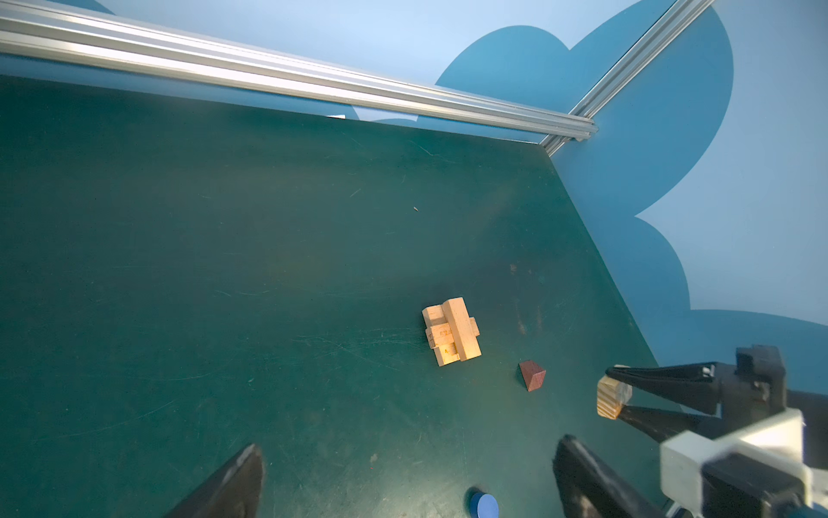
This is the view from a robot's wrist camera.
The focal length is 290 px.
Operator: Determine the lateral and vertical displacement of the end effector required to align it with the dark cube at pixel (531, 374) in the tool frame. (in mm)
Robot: right by 187 / down by 213
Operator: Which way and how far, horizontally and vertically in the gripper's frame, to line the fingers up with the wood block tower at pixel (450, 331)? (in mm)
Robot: right by 58 / down by 130
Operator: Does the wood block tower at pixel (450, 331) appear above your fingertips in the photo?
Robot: yes
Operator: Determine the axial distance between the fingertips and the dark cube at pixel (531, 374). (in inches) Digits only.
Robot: 10.5
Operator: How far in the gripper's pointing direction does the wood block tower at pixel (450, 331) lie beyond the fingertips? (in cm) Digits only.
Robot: 25.1
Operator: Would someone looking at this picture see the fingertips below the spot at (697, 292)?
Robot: yes
